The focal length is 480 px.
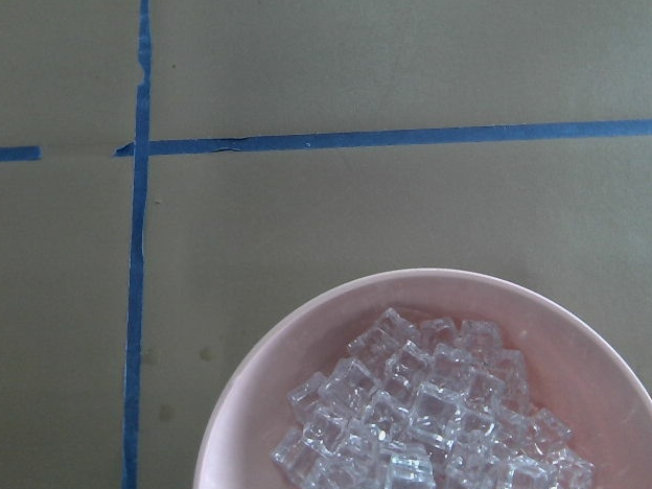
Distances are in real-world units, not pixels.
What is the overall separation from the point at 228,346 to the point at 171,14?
0.235m

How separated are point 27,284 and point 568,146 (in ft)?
1.213

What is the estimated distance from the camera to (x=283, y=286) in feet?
1.030

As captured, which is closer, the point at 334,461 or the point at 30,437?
the point at 334,461

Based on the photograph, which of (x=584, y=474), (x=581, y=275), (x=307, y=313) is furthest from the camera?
(x=581, y=275)

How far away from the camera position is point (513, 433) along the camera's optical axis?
0.252m

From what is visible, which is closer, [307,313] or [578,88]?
[307,313]

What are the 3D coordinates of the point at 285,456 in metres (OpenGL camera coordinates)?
(-0.022, -0.116, -0.264)

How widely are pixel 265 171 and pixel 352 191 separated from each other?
0.060 metres

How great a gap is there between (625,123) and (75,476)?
0.421 metres

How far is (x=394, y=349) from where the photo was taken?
26.2cm

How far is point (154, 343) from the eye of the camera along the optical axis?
31.5 cm

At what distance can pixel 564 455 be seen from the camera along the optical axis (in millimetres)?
251

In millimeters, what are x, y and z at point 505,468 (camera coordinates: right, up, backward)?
(92, -115, -247)

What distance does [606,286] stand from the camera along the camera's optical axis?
301 millimetres

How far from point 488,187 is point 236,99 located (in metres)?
0.179

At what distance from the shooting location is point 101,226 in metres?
0.327

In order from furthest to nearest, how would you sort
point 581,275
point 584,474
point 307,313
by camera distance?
1. point 581,275
2. point 584,474
3. point 307,313

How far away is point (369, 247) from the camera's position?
0.313 metres

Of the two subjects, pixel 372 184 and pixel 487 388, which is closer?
pixel 487 388

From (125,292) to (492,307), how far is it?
230 millimetres

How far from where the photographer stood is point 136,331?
317 mm

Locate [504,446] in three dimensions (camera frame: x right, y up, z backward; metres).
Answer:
(0.092, -0.104, -0.249)
